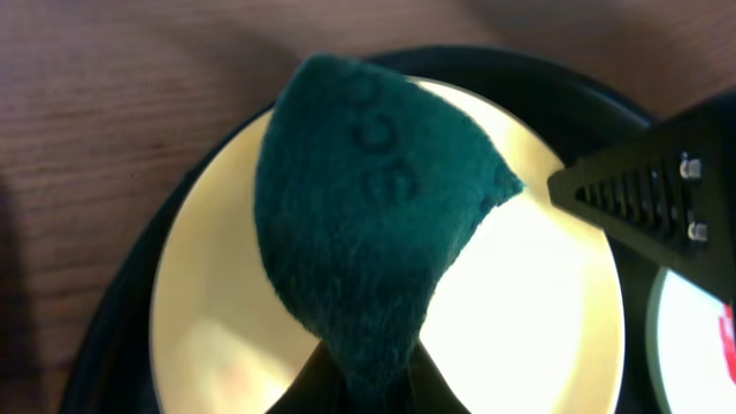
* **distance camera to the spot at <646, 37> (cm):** 27.0
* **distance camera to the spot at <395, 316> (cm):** 6.6
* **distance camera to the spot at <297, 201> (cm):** 6.9
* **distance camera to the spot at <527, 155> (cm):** 17.0
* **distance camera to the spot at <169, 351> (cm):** 12.4
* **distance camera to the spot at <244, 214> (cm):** 13.6
